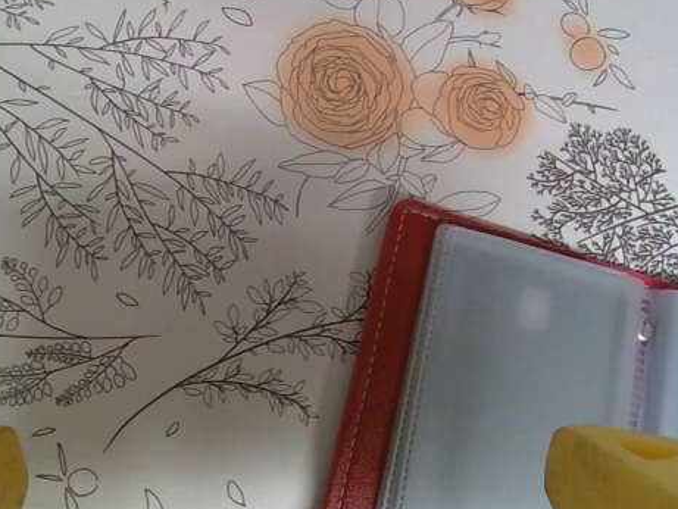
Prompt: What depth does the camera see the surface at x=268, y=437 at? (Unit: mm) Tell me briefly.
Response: Its depth is about 144 millimeters.

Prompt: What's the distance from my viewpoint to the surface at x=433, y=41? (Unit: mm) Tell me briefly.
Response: It's 172 millimeters away.

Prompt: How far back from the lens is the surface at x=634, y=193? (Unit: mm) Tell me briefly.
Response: Maybe 180 millimeters.

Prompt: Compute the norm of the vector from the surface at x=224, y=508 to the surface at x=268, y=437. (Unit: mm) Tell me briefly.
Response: Somewhere around 20 millimeters.

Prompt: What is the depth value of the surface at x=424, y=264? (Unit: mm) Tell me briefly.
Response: Approximately 160 millimeters.

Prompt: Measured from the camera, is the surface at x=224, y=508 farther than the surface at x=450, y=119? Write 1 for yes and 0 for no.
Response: 0

